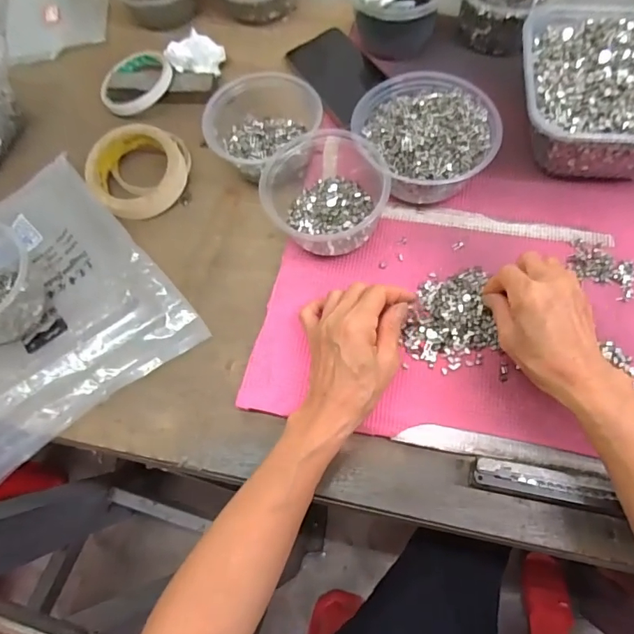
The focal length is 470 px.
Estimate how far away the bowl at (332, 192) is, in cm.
45.0
